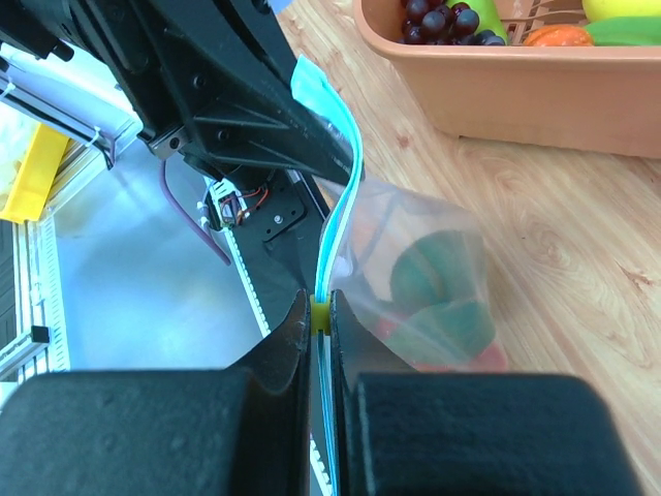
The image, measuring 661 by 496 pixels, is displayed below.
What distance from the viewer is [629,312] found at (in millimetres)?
321

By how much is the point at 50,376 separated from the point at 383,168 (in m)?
0.45

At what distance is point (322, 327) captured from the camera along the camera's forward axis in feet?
0.43

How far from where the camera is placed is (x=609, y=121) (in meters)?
0.29

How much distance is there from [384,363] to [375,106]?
462mm

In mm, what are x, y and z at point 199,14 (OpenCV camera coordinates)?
(-45, -83, 142)

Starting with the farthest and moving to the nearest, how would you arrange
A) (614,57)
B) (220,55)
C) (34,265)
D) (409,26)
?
(34,265)
(409,26)
(614,57)
(220,55)

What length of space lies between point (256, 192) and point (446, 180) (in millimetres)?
242

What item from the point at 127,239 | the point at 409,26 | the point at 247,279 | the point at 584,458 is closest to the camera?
the point at 584,458

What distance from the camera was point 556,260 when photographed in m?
0.35

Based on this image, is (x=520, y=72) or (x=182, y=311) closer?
(x=520, y=72)

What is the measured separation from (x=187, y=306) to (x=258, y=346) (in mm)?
485

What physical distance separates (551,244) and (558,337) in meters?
0.08

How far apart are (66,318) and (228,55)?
66.9cm

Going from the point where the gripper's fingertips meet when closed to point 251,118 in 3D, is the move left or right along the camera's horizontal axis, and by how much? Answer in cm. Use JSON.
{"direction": "left", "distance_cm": 3.1}

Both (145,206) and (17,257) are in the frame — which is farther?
(17,257)

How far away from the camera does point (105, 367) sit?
1.899 ft

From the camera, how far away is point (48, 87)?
0.64 m

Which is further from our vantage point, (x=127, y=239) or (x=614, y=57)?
(x=127, y=239)

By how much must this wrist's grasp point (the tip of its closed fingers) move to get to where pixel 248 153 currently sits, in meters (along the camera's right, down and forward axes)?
(-0.037, -0.066, 0.046)

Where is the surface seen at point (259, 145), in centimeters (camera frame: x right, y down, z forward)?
(-3.2, -4.9, 19.4)

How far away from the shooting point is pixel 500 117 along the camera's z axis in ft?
1.12

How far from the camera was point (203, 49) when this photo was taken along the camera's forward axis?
0.14m

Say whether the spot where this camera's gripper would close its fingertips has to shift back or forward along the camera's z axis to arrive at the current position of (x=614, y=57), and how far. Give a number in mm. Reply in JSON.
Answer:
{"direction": "forward", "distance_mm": 73}

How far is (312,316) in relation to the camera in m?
0.12

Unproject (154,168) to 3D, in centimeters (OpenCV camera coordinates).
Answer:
(-28.7, -12.9, 66.6)

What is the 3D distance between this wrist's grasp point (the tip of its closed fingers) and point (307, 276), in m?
0.32
